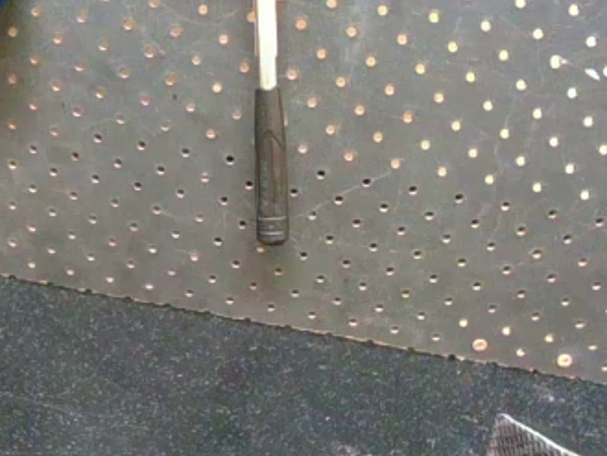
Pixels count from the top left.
**Depth estimate for the spot at pixel (x=547, y=23), please.**
0.311 m

**Give a pixel on a hammer, and its distance along the optical axis in metres.**
(x=266, y=80), 0.303 m

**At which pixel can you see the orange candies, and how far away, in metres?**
The camera can't see the orange candies from here.

